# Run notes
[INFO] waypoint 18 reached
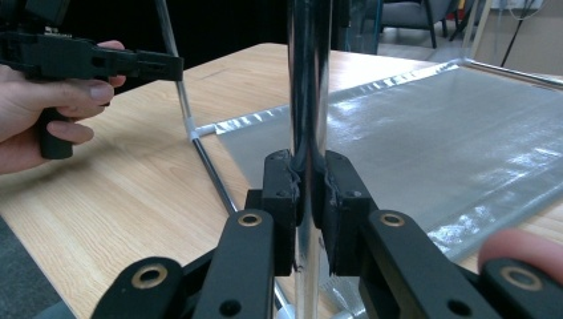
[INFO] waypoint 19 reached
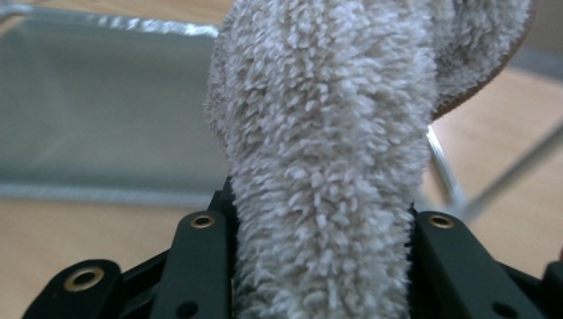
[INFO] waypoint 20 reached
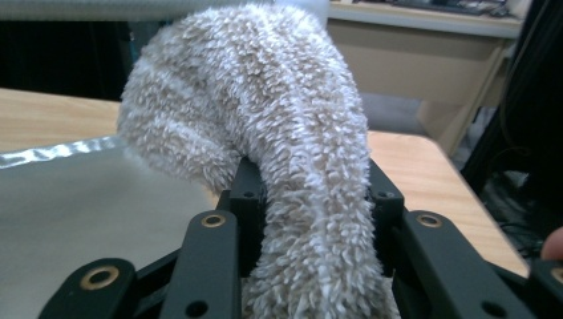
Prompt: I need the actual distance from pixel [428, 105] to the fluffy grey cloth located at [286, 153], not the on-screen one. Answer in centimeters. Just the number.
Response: 222.9

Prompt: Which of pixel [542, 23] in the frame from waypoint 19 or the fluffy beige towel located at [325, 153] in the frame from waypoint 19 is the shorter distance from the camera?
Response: fluffy beige towel located at [325, 153] in the frame from waypoint 19

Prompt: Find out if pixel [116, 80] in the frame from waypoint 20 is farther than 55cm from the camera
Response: yes

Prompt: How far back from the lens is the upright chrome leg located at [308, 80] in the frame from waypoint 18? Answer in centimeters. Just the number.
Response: 7.1

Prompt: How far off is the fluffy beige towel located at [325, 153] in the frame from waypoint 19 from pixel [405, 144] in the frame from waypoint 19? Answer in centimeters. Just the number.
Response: 1.9

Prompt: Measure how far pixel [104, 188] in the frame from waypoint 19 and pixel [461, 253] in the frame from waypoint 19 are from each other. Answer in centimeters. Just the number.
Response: 22.3

